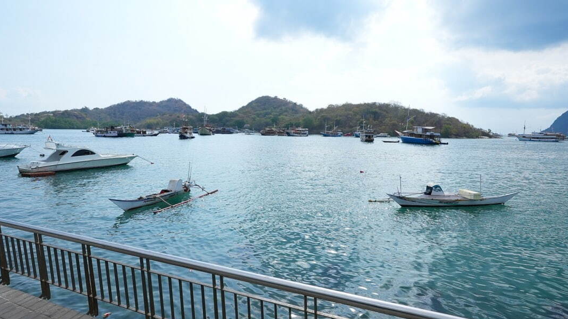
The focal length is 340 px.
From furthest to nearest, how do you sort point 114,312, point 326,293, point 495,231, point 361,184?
point 361,184, point 495,231, point 114,312, point 326,293

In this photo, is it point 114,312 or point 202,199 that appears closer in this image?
point 114,312

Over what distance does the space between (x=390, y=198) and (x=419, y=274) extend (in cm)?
1358

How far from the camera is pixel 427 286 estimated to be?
1181 centimetres

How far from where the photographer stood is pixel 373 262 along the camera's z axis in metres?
13.8

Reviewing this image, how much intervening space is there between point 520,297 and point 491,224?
9869 millimetres

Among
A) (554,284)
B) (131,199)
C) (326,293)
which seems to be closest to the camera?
(326,293)

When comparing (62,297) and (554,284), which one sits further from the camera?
(554,284)

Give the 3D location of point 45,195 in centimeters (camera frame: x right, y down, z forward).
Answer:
(-1785, 271, 2507)

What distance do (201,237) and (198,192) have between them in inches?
453

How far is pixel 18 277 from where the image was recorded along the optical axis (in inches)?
452

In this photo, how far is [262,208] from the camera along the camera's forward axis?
2313 cm

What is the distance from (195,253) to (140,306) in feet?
13.8

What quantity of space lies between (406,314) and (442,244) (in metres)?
15.1

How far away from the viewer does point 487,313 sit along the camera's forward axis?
10126 mm

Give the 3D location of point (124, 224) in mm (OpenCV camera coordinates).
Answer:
(-8590, 3509, 18257)

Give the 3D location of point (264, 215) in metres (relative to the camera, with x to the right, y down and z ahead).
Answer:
(-1.22, 3.48, 21.12)

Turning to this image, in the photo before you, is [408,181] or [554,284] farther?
[408,181]

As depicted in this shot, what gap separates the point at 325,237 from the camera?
55.6 ft

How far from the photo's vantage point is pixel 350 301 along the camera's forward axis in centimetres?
306

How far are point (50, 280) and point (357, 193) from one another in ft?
74.5

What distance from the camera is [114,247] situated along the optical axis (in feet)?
14.3

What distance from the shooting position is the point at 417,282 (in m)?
12.0
